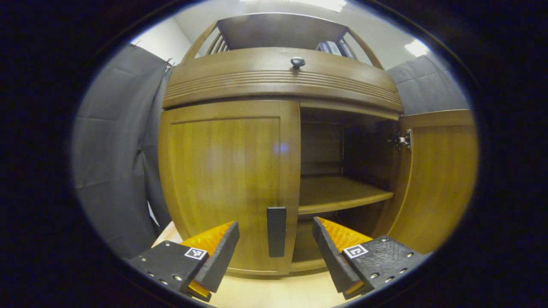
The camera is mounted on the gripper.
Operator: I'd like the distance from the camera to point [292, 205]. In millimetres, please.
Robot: 235 millimetres
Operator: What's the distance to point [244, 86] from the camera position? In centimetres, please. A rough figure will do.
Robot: 22 centimetres
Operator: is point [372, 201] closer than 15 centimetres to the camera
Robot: No
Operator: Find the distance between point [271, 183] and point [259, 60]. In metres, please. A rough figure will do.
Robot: 0.28 metres
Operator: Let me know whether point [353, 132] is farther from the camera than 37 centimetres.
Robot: Yes
